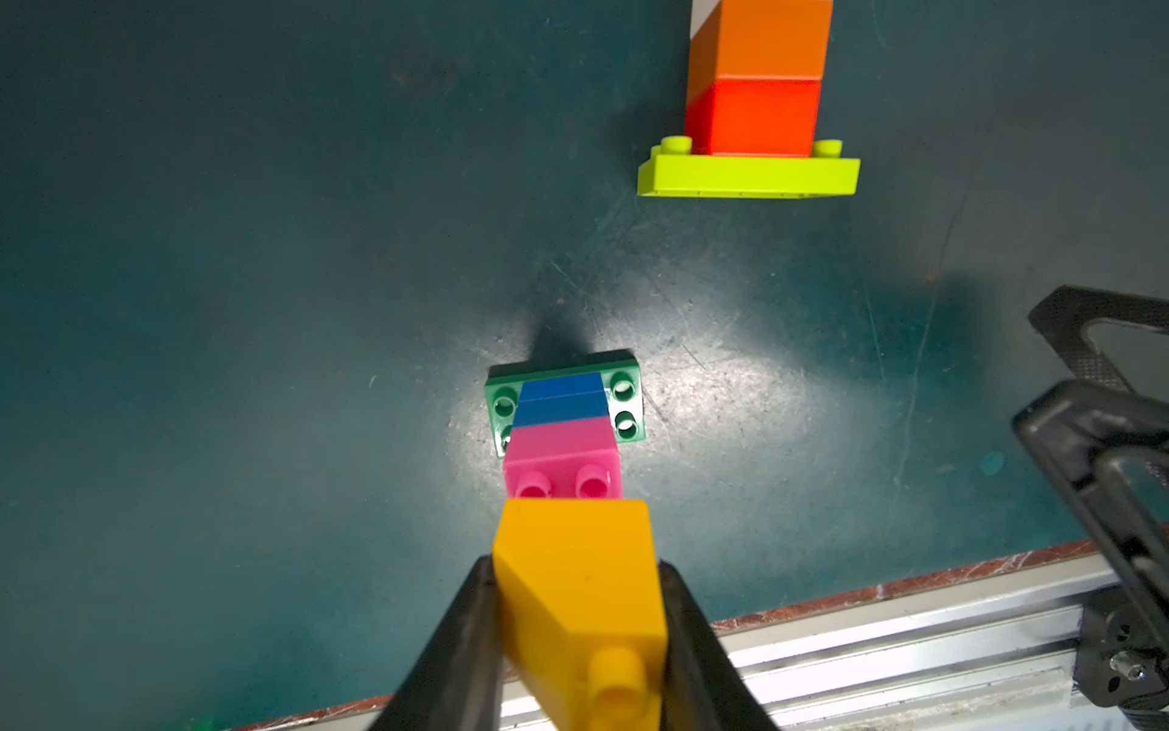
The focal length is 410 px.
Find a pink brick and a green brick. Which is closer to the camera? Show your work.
Pink brick: pixel (562, 460), depth ≈ 11.6 cm
Green brick: pixel (618, 371), depth ≈ 16.4 cm
Compare the depths: 11.6 < 16.4
Closer to the camera: pink brick
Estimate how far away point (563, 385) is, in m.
0.156
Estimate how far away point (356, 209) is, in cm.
15.3
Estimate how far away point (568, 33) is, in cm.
13.9
